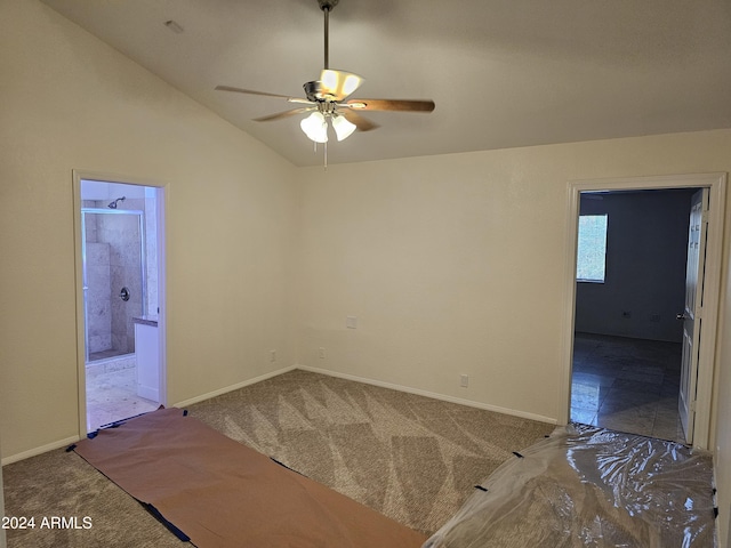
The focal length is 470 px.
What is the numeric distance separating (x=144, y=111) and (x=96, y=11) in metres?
0.81

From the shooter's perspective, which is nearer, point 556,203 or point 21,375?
point 21,375

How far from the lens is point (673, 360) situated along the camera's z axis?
6.36 metres

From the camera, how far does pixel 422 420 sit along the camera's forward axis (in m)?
4.10

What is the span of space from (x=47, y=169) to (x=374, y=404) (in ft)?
10.7

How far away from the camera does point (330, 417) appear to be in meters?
4.16

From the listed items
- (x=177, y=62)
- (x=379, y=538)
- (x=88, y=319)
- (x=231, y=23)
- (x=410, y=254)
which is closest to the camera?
(x=379, y=538)

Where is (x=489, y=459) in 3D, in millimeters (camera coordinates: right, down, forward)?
(890, 1333, 3383)

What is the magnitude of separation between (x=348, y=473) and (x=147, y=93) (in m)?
3.39

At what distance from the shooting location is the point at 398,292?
485 centimetres

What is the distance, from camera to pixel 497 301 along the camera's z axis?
4.28 metres

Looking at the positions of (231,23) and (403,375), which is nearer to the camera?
(231,23)

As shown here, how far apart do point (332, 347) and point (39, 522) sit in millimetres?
3162

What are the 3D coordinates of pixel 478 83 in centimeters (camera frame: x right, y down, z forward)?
(78, -133, 329)

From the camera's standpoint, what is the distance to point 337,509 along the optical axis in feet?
9.07

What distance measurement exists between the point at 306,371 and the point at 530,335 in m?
2.62

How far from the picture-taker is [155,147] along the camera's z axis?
4000 mm

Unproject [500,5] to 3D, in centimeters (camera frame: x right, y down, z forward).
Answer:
(71, -142, 248)

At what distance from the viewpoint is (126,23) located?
3.28 meters

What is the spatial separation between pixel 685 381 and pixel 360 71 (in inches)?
141

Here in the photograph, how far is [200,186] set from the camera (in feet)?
14.4

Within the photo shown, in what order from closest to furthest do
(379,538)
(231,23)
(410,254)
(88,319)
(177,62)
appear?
(379,538), (231,23), (177,62), (410,254), (88,319)

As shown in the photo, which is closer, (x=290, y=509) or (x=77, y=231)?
(x=290, y=509)
